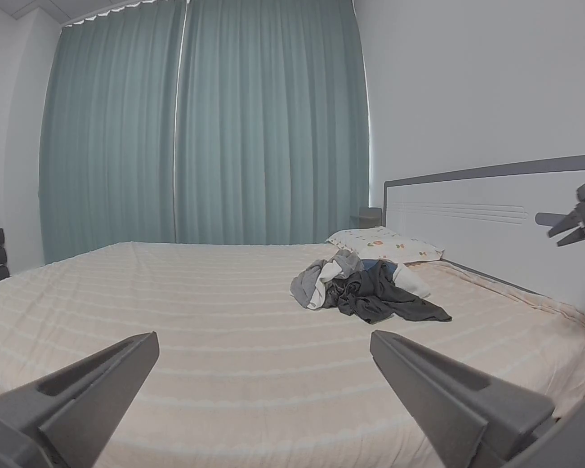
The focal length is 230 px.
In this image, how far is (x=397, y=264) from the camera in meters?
0.779

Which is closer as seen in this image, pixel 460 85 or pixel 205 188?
pixel 460 85

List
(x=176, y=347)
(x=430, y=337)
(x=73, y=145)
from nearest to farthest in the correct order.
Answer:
1. (x=176, y=347)
2. (x=430, y=337)
3. (x=73, y=145)

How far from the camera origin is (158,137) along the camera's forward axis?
1.714 metres

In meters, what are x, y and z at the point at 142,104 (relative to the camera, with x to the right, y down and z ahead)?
(-1.317, -1.158, 1.641)

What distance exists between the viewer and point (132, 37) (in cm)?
149.8

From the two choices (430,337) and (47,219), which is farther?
(47,219)

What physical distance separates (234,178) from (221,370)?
1680 millimetres

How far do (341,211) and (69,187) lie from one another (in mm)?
2641

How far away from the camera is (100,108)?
1.569 m

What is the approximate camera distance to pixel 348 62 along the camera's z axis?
6.054 ft

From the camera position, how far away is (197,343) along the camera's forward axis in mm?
463

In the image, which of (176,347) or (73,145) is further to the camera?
(73,145)

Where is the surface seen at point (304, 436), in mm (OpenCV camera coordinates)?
(25, 282, 268)

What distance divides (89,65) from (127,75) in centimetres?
54.8

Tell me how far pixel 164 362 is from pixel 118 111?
227.8 centimetres

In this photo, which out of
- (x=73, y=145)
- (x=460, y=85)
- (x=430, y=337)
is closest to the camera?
(x=430, y=337)

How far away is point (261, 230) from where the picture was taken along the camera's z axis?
195.9 centimetres

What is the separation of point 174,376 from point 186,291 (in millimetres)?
414

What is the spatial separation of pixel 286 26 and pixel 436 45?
1.469 metres

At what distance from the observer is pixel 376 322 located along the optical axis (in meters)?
0.589

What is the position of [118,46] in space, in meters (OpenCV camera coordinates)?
(-1.668, -1.864, 1.485)

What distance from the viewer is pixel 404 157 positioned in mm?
1439
